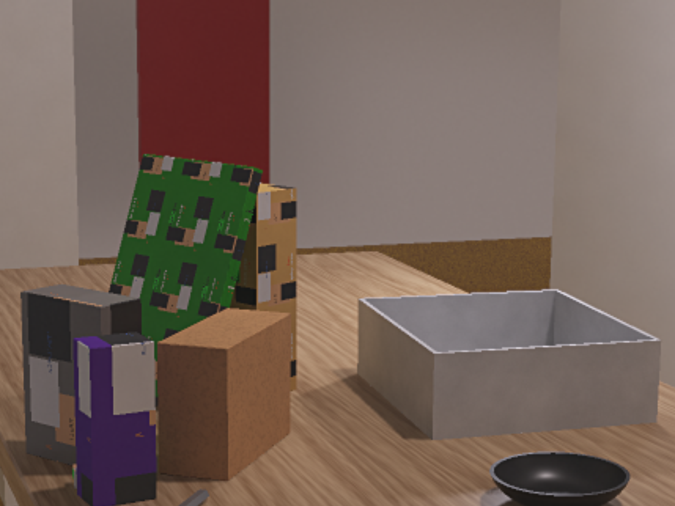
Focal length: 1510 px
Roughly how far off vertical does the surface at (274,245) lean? 0°
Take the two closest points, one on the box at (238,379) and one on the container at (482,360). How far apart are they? 11 cm
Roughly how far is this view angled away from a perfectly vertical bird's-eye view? 80°
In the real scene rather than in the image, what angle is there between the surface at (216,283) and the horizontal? 71°
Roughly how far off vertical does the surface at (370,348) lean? 0°
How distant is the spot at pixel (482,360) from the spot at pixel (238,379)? 21 cm
